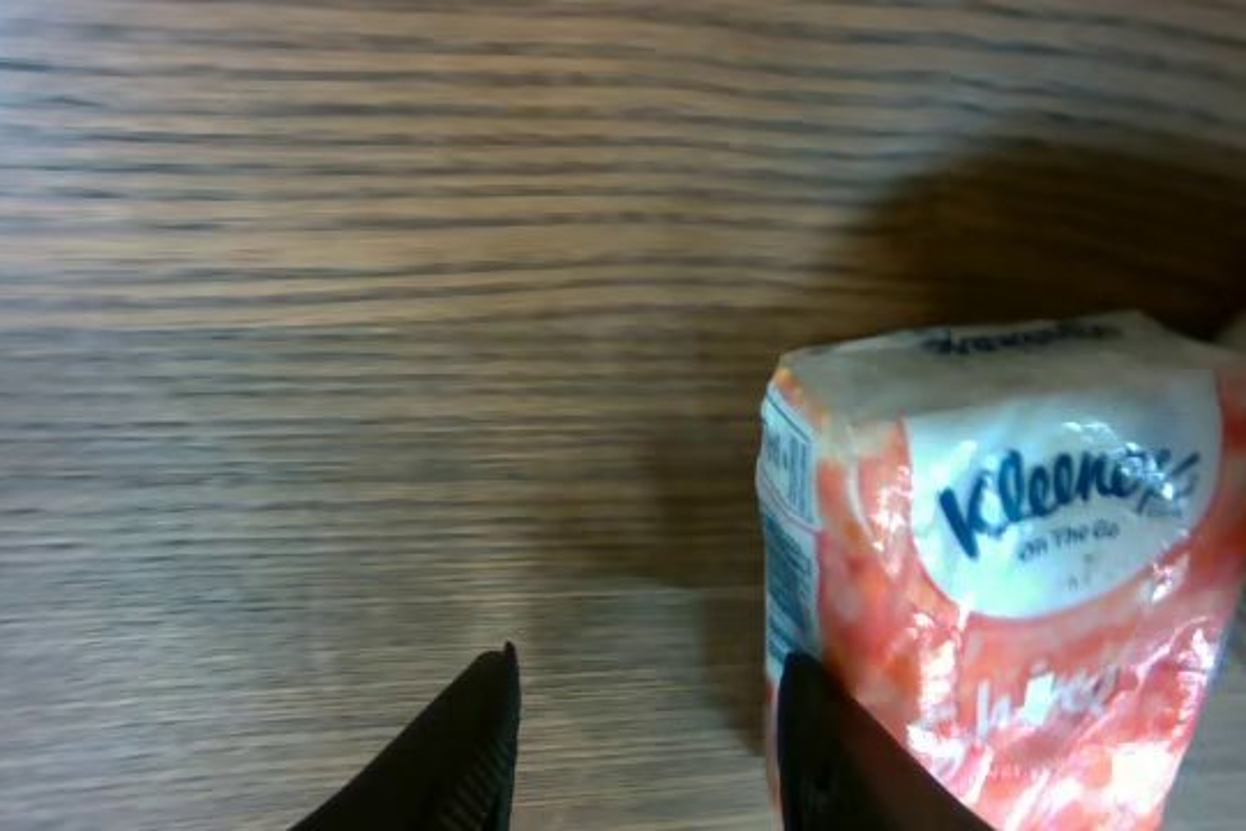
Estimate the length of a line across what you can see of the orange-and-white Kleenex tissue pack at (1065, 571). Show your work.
Actual size ≈ 5.6 cm
Edges: (767, 571), (1242, 571)
Size in pixels = 1242 − 767 = 475 px
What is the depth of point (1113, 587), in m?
0.084
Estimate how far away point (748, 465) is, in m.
0.101
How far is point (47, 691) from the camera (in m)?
0.094
